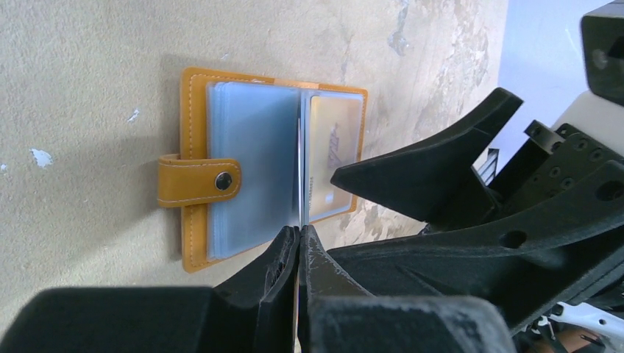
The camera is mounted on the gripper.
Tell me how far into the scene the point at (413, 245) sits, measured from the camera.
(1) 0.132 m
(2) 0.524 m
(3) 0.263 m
1
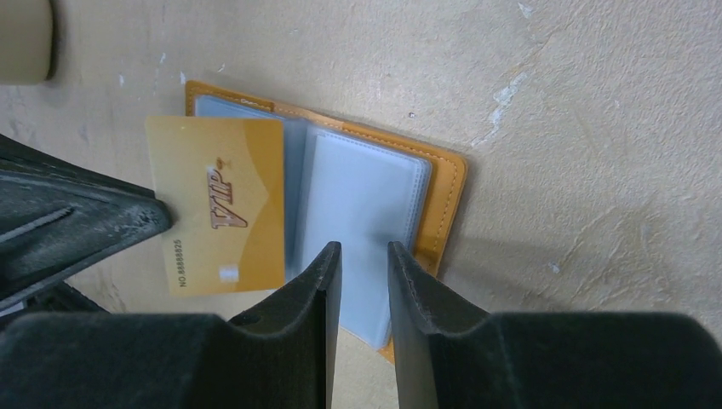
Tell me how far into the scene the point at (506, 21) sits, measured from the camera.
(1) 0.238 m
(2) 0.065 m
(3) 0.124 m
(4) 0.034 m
3
